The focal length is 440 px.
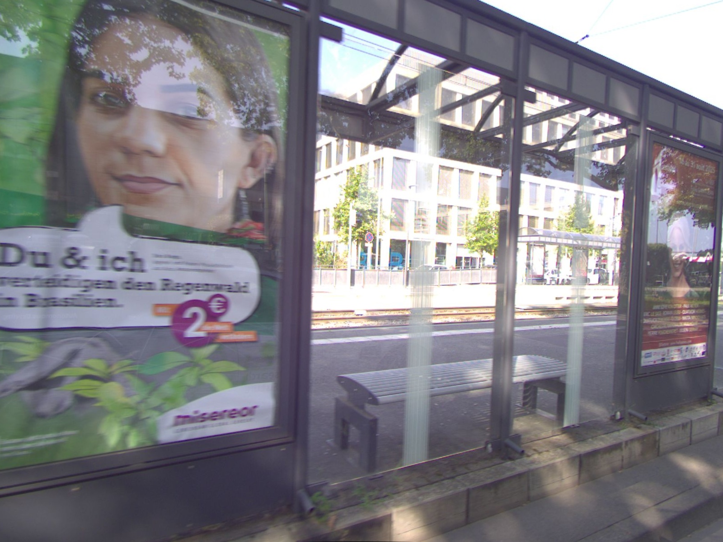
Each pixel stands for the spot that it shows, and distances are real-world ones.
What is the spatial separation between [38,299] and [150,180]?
22.0 inches

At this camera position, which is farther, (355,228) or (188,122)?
(355,228)

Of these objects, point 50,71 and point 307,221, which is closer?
point 50,71

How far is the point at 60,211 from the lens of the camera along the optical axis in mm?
1576

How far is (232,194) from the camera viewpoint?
1897 millimetres

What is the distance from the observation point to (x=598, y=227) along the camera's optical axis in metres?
44.5

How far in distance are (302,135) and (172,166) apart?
1.86 ft

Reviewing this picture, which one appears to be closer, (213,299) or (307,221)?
(213,299)

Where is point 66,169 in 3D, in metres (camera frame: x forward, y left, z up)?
(1.60, 1.06, 0.35)

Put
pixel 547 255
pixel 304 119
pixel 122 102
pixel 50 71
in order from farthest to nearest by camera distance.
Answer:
pixel 547 255 > pixel 304 119 > pixel 122 102 > pixel 50 71

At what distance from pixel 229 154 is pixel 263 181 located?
0.58ft

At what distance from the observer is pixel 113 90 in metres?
1.66

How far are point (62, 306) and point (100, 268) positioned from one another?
7.0 inches

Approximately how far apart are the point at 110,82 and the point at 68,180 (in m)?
0.41

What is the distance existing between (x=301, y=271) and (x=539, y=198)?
5581 cm

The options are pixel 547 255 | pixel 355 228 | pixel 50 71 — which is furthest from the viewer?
pixel 355 228

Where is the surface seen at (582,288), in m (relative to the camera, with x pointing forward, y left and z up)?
(21.22, -10.54, -0.80)

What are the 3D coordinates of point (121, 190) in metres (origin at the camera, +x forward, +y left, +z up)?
(1.71, 0.92, 0.30)

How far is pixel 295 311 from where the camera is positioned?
2.02 meters

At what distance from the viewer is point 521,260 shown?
82.2 ft

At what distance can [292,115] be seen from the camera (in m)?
1.97

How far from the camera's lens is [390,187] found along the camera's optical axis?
137 ft

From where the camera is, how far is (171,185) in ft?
5.88
